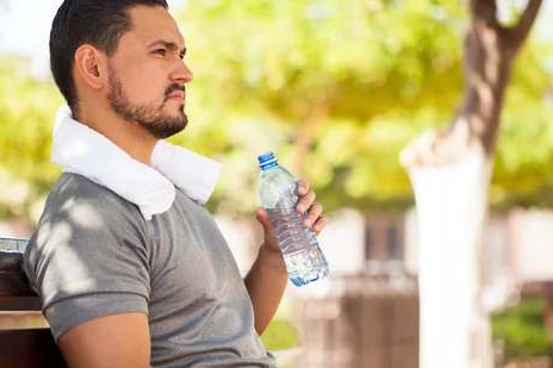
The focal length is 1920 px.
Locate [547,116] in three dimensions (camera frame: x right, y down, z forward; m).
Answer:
(4.45, -1.12, 31.45)

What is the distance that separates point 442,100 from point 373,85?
1.65 meters

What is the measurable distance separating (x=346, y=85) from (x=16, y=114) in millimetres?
3886

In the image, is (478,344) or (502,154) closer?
(478,344)

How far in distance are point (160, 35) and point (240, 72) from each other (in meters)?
16.3

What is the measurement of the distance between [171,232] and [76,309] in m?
0.49

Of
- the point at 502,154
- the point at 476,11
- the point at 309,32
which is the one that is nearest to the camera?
the point at 476,11

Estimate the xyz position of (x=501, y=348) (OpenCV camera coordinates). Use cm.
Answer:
(251, 184, 2137)

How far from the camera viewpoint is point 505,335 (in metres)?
22.3

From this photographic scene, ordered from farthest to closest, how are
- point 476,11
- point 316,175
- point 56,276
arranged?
point 316,175 > point 476,11 > point 56,276

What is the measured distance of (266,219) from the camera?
4651mm

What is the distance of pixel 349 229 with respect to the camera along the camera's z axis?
76.4 metres

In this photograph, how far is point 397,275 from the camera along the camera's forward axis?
74.1 feet

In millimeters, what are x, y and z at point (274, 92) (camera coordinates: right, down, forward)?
(-19, -996, 20808)

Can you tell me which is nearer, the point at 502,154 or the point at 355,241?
the point at 502,154

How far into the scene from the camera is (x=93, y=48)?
4042mm

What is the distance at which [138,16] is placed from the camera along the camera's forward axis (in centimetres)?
409

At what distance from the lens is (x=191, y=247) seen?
154 inches

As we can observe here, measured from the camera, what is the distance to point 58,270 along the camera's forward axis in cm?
351

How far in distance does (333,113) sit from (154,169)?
1764 cm

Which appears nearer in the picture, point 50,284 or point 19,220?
point 50,284

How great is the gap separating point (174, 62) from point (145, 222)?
48 cm

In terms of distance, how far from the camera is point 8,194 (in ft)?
187
